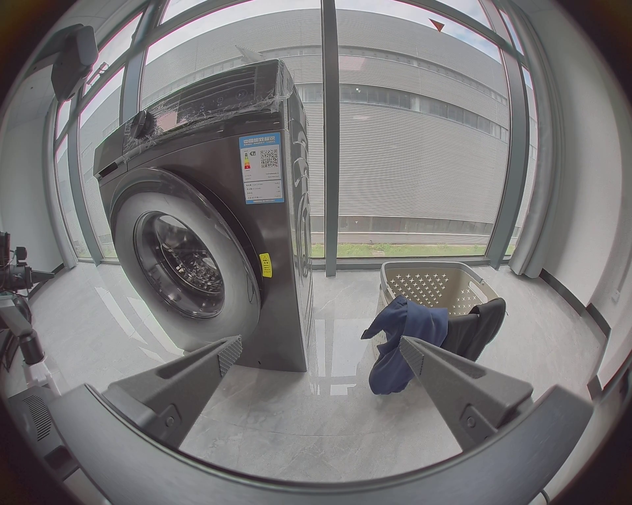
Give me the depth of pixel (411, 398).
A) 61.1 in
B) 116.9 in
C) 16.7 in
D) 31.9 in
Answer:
C
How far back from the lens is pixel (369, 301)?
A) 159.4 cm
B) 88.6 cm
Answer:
B
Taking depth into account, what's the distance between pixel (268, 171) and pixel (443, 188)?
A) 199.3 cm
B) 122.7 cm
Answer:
B
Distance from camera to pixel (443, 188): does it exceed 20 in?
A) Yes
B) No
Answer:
A
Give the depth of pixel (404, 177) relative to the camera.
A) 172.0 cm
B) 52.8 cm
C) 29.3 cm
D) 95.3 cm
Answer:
D
